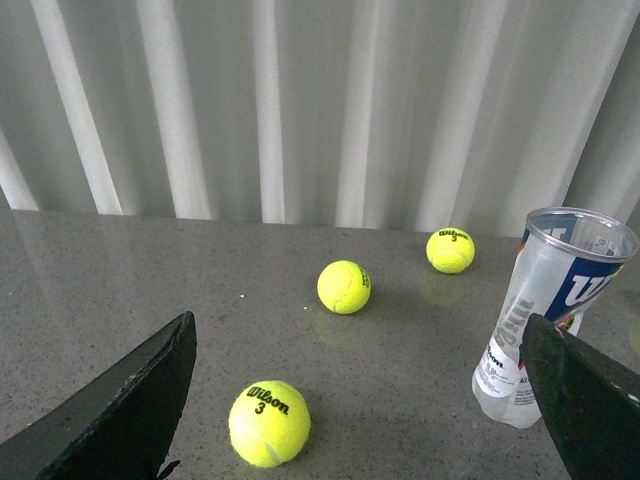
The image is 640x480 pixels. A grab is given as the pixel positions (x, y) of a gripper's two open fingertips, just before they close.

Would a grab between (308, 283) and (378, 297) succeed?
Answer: Yes

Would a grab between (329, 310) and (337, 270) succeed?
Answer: Yes

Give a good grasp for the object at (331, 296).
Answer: [[308, 286], [378, 294]]

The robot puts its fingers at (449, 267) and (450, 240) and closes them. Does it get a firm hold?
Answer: Yes

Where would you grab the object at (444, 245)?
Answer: [[423, 246], [477, 259]]

